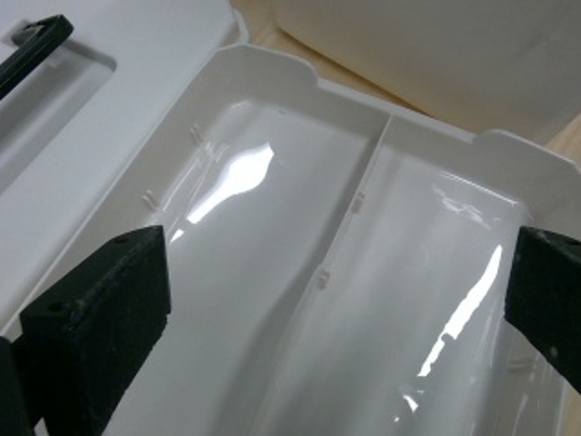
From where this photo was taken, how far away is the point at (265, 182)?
18.6 centimetres
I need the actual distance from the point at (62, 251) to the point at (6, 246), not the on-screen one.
2.0 centimetres
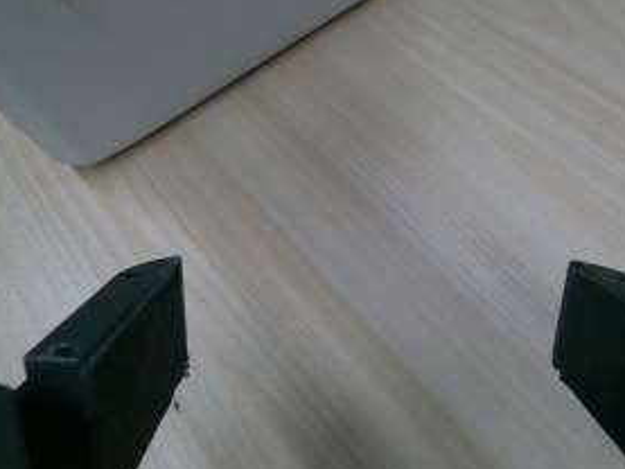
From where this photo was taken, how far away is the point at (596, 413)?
8.5 centimetres
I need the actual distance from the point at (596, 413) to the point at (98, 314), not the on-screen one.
8.6 centimetres
